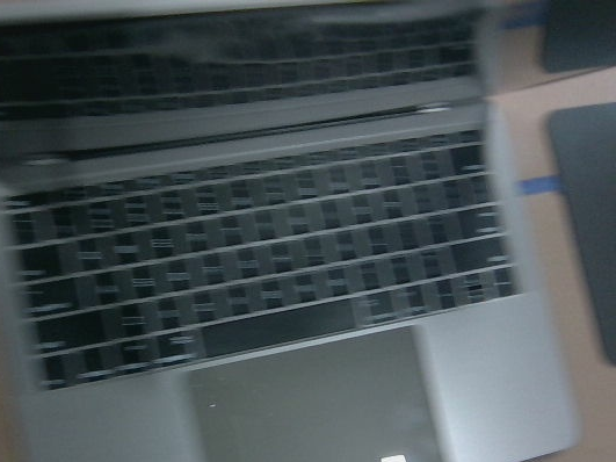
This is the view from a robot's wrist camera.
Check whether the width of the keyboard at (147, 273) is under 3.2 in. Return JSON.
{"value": false}

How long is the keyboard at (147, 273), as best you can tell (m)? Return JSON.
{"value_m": 0.281}

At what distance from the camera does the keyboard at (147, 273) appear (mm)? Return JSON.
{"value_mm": 294}

